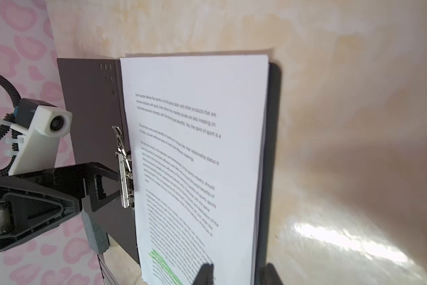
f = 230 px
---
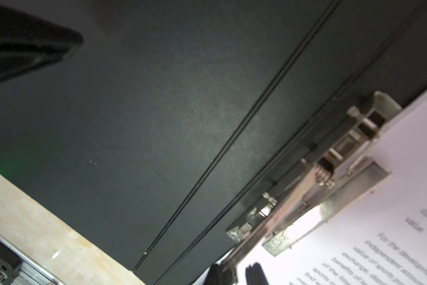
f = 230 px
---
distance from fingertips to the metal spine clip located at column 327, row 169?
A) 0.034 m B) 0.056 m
B)
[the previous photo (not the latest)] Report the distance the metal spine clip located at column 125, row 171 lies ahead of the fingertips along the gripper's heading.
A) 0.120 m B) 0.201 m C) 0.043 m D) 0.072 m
B)
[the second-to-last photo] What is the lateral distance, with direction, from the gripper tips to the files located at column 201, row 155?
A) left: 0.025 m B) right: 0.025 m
A)
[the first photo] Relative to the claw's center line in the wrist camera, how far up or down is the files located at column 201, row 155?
up: 0.003 m
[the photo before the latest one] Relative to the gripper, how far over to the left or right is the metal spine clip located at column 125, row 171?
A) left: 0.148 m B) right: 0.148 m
A)
